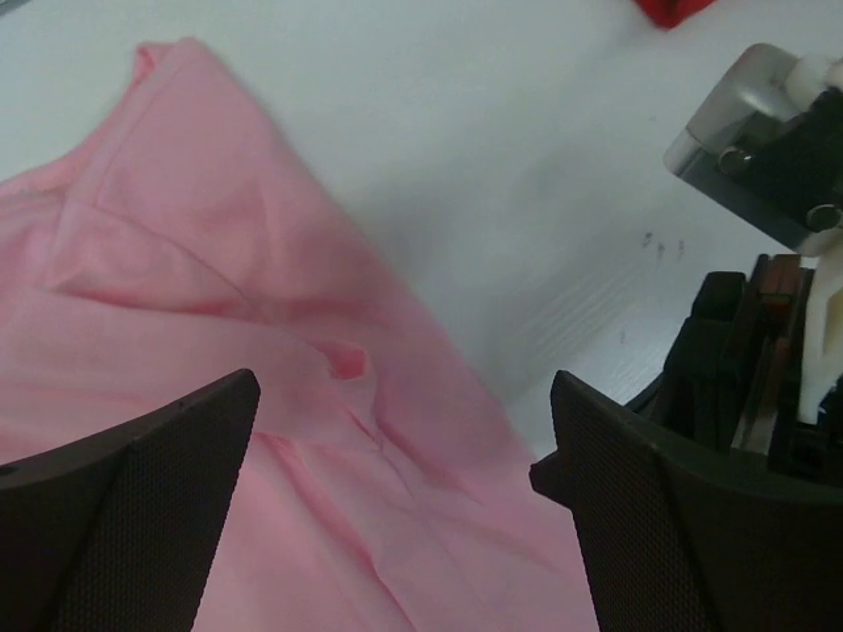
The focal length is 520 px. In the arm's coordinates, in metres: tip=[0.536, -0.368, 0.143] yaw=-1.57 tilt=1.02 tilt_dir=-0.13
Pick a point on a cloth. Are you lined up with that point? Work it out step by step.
Cloth: at (177, 256)
Going straight down, the gripper lands at: (373, 381)
Gap right in the picture: about -0.089 m
Gap up in the picture: about 0.057 m
Picture right, in the arm's axes = (cos(yaw), sin(yaw)) = (cos(-1.57), sin(-1.57)) = (0.001, -1.000)
Picture up, in the arm's axes = (-sin(yaw), cos(yaw)) = (1.000, 0.001)
Move = gap right * picture right + gap up * picture up = -0.089 * (0.001, -1.000) + 0.057 * (1.000, 0.001) = (0.057, 0.089) m
New position = tip + move = (0.536, -0.368) + (0.057, 0.089) = (0.593, -0.279) m
Distance to move = sqrt(0.057^2 + 0.089^2) = 0.106 m
Lined up (within 0.02 m)? 0.106 >= 0.02, so no
